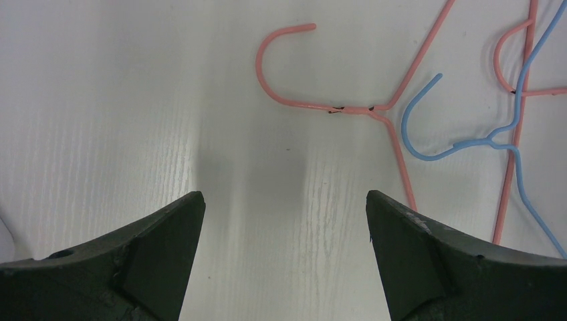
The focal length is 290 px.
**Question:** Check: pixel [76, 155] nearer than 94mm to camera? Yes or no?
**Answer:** No

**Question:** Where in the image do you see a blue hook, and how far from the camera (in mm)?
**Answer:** [429, 158], 226mm

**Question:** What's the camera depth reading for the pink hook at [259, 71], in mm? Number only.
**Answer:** 200

